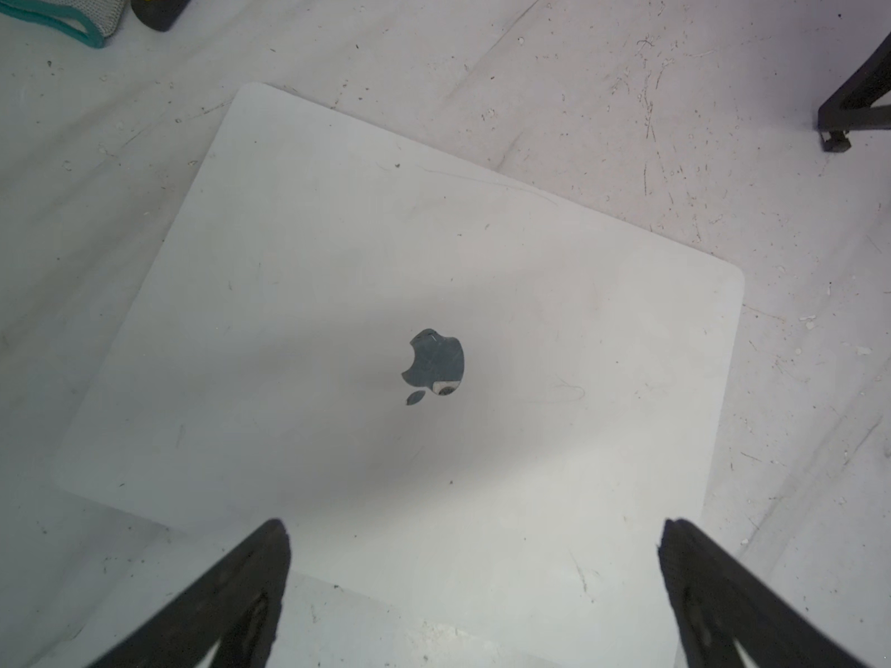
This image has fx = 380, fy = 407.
sensor-to-dark apple logo distance: 19.2 centimetres
true width of the dark apple logo: 2.6 centimetres
